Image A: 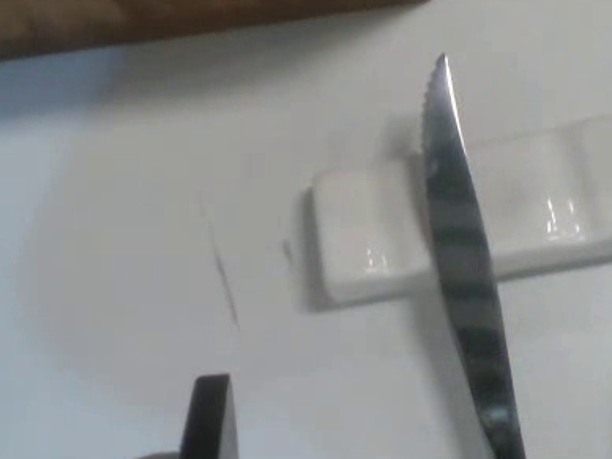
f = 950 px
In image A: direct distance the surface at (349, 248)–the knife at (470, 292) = 4.0cm
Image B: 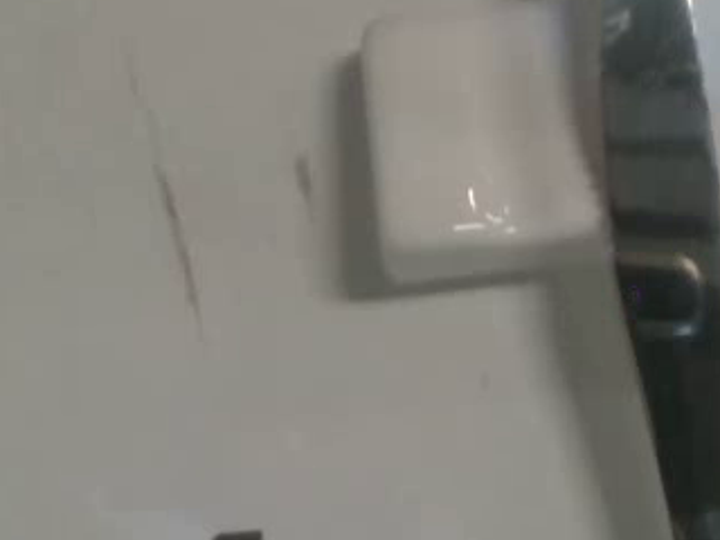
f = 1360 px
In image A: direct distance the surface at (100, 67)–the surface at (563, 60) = 16.9cm
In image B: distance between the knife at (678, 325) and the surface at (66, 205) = 10.7cm
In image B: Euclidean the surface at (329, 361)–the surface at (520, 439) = 3.5cm
